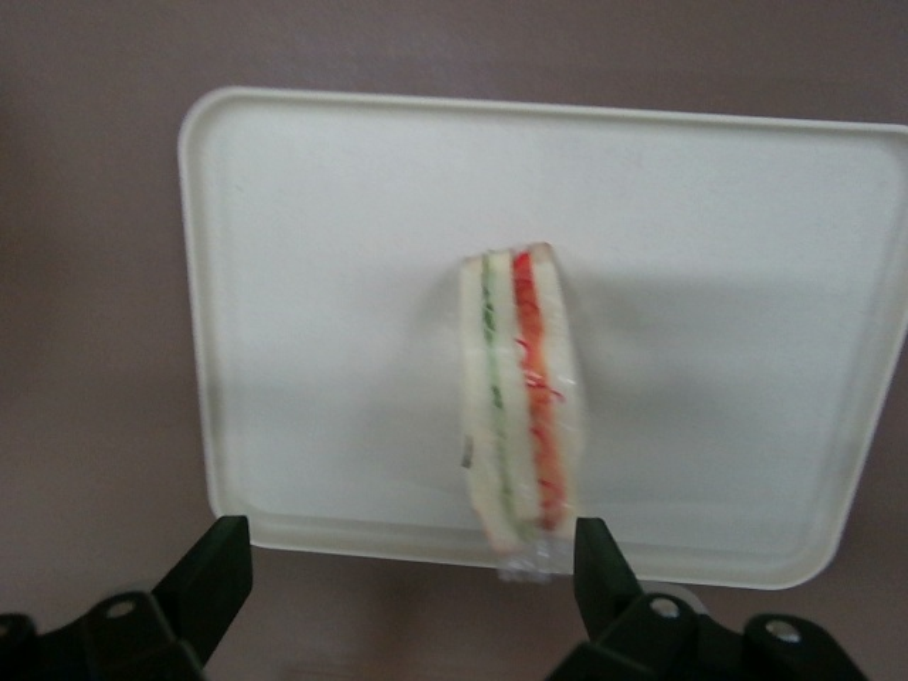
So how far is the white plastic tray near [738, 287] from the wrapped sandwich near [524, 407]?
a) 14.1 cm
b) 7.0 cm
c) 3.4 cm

a

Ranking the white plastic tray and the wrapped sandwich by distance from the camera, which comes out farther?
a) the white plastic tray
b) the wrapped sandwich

a

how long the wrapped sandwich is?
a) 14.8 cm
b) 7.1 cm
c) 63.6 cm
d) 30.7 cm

a

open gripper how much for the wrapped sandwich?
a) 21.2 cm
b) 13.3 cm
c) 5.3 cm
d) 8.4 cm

c

